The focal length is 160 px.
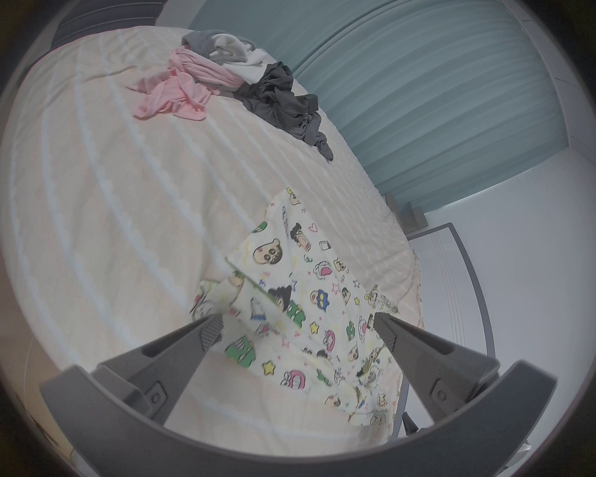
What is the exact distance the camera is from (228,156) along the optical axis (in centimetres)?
27.3

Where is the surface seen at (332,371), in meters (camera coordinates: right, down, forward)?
(0.073, 0.272, 0.265)

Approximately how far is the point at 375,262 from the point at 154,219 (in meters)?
0.653

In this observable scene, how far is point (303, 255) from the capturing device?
1.068 feet

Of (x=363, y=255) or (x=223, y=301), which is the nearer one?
(x=223, y=301)

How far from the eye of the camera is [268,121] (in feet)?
1.329

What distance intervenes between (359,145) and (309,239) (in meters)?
1.278

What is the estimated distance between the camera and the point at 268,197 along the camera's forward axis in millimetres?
312

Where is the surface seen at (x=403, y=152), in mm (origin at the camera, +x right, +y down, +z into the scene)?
(897, -729, 1097)

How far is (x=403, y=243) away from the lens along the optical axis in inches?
30.51

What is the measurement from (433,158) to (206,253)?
5.581 ft

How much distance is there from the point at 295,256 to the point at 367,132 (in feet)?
4.443

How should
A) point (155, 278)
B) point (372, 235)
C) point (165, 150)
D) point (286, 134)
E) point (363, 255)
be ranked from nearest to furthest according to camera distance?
point (155, 278) → point (165, 150) → point (286, 134) → point (363, 255) → point (372, 235)

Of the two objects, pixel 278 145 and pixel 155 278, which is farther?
pixel 278 145

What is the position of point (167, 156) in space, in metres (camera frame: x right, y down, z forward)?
(-0.201, -0.128, 0.189)

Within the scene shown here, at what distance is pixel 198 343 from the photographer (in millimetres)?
60

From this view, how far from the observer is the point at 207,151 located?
24.1 centimetres

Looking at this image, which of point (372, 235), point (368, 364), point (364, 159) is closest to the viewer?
point (368, 364)

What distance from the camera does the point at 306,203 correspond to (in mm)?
395

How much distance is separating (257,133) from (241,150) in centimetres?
10.0

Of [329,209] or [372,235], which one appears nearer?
[329,209]

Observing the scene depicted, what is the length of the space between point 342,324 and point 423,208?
5.512ft

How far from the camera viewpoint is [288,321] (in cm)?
22.0
